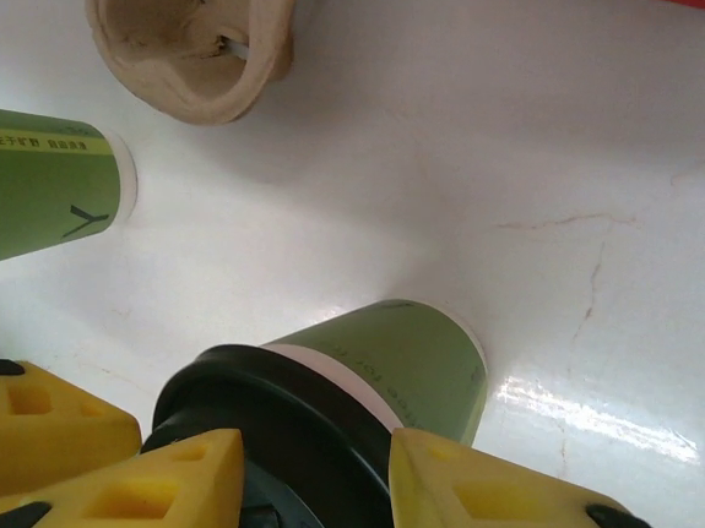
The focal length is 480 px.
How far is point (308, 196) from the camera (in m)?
0.22
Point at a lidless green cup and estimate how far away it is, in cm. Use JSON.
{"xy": [31, 189], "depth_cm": 22.6}
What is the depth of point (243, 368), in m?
0.11
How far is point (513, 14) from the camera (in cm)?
16.4
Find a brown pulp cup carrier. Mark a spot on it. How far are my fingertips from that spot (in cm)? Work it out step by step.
Where the fingertips would meet: pixel (317, 452), depth ≈ 9.4 cm
Brown pulp cup carrier: pixel (196, 48), depth ≈ 22.9 cm
Forward = object depth - fingertip depth = 22.9 - 9.4 = 13.5 cm
Right of the fingertips ≈ -5.6 cm
Down from the fingertips ≈ -14.5 cm
Straight-line distance = √(forward² + right² + down²) = √(13.5² + (-5.6)² + (-14.5)²) = 20.6 cm
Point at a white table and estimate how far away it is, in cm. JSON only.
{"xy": [509, 170], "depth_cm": 17.6}
